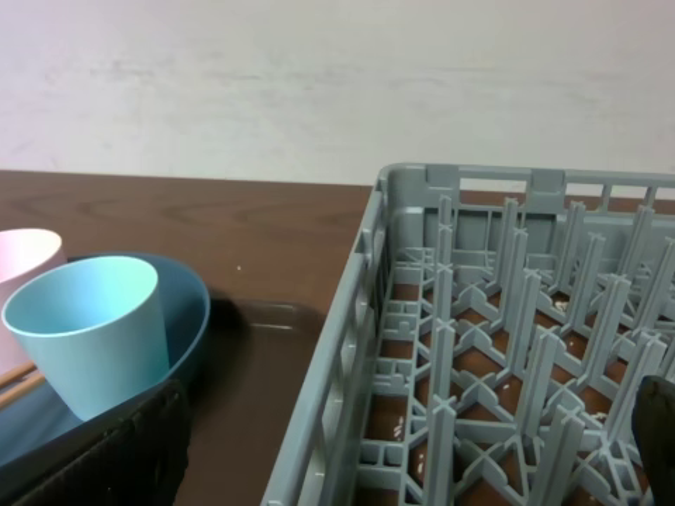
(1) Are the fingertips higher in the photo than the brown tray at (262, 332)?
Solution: No
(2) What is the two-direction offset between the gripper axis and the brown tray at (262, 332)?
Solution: 11.2 cm to the left and 13.8 cm down
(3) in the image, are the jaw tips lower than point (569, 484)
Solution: No
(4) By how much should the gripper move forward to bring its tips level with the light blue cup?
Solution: About 16.5 cm
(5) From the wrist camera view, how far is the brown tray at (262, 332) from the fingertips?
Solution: About 29.1 cm
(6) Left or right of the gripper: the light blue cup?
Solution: Left
